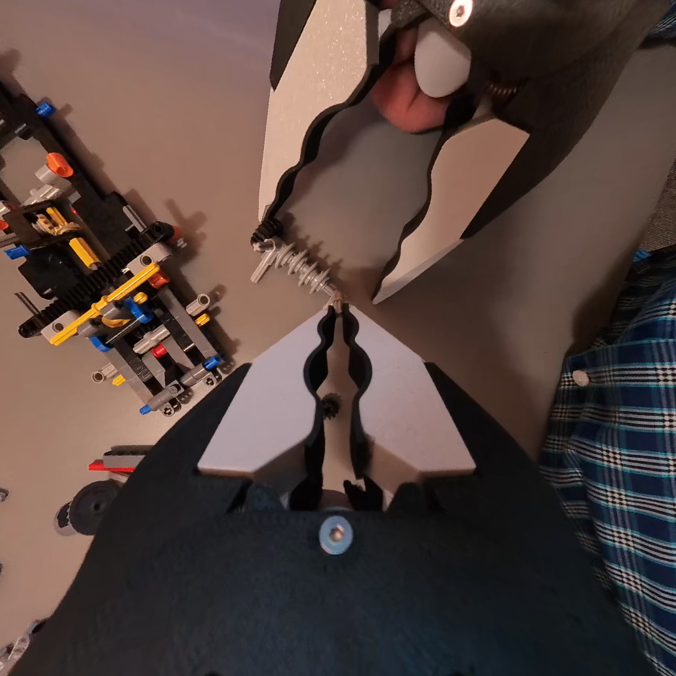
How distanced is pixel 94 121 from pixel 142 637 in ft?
0.763

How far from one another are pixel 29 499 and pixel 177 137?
9.63 inches

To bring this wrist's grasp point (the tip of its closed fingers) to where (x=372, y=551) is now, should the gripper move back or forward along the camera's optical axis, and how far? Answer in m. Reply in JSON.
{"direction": "back", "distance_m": 0.105}

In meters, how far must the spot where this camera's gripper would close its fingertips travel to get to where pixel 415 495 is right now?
0.106

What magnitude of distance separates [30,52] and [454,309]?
0.282 m

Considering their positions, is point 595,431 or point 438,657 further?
point 595,431

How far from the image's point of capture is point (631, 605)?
0.140m

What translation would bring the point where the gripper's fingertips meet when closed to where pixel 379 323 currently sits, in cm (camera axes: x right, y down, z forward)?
(2.6, 0.6, 3.0)

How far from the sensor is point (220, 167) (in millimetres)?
167

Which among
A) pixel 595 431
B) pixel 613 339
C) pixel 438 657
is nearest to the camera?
pixel 438 657

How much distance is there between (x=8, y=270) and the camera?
0.550ft

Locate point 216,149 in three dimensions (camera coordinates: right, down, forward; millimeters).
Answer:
(-71, -110, 166)

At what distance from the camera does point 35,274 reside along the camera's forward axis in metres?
0.160

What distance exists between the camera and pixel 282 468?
0.218 feet

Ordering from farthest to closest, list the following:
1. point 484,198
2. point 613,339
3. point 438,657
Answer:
point 613,339 → point 484,198 → point 438,657

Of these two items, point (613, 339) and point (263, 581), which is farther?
point (613, 339)

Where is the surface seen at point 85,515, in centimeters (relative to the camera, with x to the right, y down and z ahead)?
(-14.6, 10.3, 16.4)

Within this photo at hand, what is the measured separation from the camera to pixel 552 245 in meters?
0.180

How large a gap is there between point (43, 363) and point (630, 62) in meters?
0.399

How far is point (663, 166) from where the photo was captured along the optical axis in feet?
0.581

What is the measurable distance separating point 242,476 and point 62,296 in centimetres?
16.6

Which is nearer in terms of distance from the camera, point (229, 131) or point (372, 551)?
point (372, 551)

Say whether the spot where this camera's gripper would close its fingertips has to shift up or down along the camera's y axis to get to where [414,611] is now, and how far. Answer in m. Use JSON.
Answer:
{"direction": "down", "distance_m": 0.055}

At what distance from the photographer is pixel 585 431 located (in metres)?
0.152

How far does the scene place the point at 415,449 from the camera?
0.068 metres

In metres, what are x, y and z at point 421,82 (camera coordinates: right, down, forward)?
(0.034, -0.105, 0.116)

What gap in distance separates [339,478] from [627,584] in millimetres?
153
